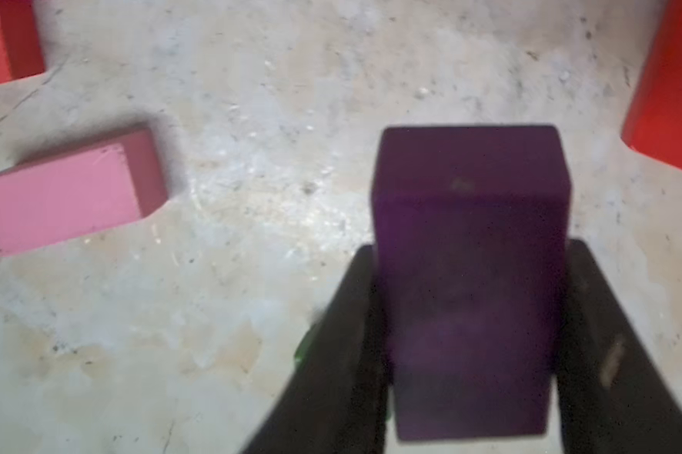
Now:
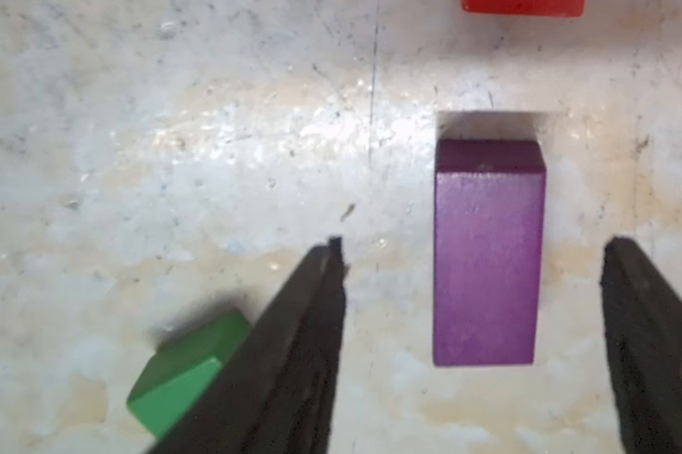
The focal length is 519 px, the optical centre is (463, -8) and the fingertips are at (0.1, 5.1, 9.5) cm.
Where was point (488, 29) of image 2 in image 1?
[631, 166]
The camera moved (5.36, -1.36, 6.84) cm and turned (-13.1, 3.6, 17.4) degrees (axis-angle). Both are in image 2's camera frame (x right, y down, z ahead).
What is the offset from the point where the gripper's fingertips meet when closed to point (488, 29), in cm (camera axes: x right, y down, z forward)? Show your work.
Same point in image 1: (631, 166)
Lens distortion: small
Corrected for the turn = (631, 166) rotated by (13.1, -3.6, -17.4) degrees = (615, -8)
Disparity in x = 615 - 488 = 127 px
Pixels from centre = 615 - 463 = 152 px
Depth = (focal length × move right - pixels from centre × move ahead) / disparity = (519 × 5.36 - 152 × 6.84) / 127 = (2781.84 - 1039.68) / 127 = 1742.16 / 127 = 13.7 cm
Right of the camera = (x - centre x) × depth / focal length = (488 - 463) × 13.7 / 519 = 0.7 cm
Down from the camera = (y - centre y) × depth / focal length = (29 - (-8)) × 13.7 / 519 = 1.0 cm
From the fingertips = (right, down, depth) - fingertips = (0.7, 1.0, 13.7) - (0.1, 5.1, 9.5) = (0.6, -4.1, 4.2) cm
Between the fingers? no
